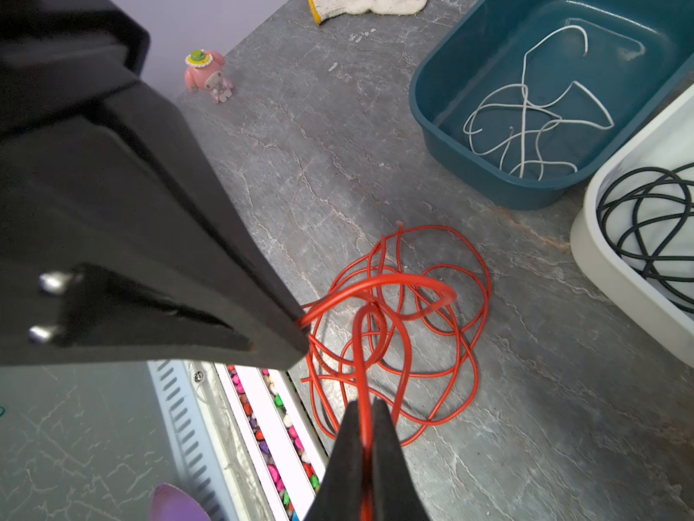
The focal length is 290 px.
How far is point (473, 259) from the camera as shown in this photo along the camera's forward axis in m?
0.258

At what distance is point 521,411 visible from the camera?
0.219 meters

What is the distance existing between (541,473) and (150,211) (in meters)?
0.277

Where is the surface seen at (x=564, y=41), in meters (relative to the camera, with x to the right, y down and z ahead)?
(0.223, -0.210, 0.276)

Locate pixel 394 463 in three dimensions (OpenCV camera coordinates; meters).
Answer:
(0.011, 0.043, 0.067)

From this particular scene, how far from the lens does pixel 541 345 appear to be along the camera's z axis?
0.225 m

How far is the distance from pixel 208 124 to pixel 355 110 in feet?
0.720

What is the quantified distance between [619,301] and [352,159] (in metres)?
0.265

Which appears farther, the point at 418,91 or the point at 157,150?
the point at 418,91

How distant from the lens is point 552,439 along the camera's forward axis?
20.9 cm

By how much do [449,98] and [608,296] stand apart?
0.729 feet

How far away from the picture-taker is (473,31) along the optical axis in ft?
0.854

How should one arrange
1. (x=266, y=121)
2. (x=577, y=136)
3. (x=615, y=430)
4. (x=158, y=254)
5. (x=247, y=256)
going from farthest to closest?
(x=266, y=121)
(x=577, y=136)
(x=615, y=430)
(x=247, y=256)
(x=158, y=254)

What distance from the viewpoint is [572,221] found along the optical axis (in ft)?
0.786

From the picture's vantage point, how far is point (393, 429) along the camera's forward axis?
0.079 metres

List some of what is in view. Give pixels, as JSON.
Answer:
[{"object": "thin white cable", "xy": [526, 97]}]

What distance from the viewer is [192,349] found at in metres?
0.092

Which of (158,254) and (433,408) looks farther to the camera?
(433,408)
